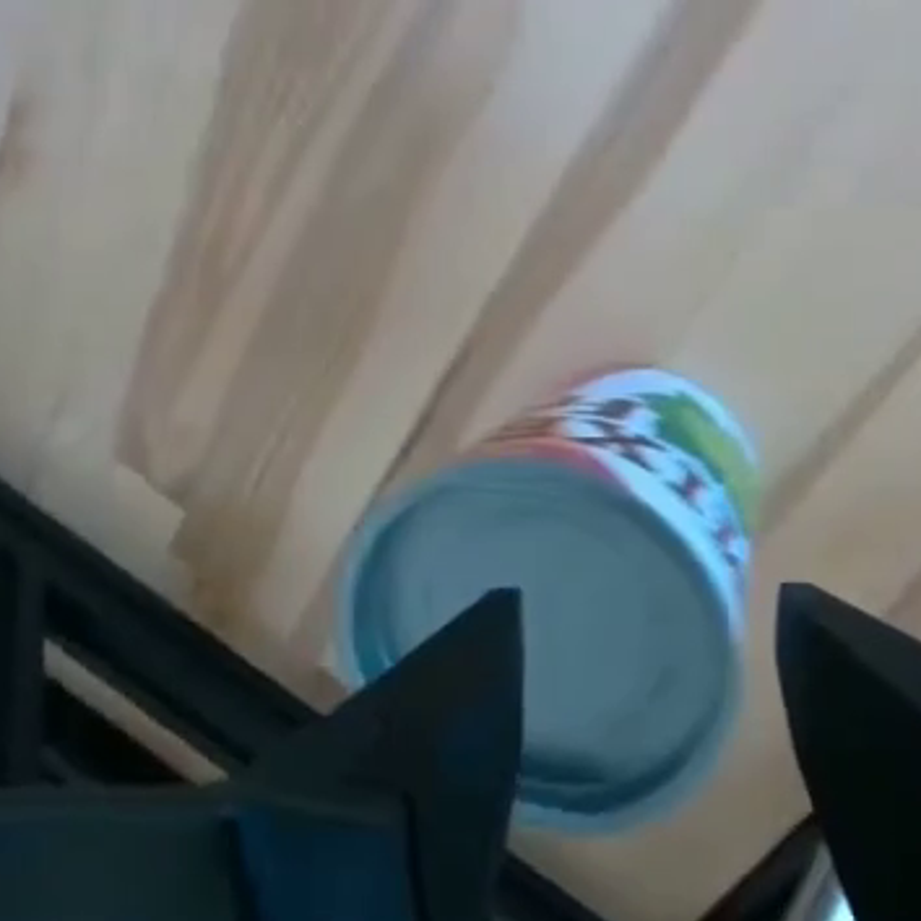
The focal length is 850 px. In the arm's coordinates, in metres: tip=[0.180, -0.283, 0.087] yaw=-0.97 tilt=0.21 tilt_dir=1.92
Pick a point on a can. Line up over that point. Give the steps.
Can: pixel (547, 612)
Spot straight below the gripper: (659, 582)
Error right in the picture ~ -0.017 m
Error up in the picture ~ -0.008 m
Picture right, in the arm's axes = (cos(yaw), sin(yaw)) = (cos(-0.97), sin(-0.97)) = (0.565, -0.825)
Picture up, in the arm's axes = (-sin(yaw), cos(yaw)) = (0.825, 0.565)
Move = error right * picture right + error up * picture up = -0.017 * (0.565, -0.825) + (-0.008) * (0.825, 0.565) = (-0.016, 0.010) m
Goal = tip + move = (0.180, -0.283) + (-0.016, 0.010) = (0.164, -0.273) m
Distance to move = sqrt((-0.016)**2 + 0.010**2) = 0.019 m
Lined up before the move (within 0.02 m)? 0.019 < 0.02, so yes
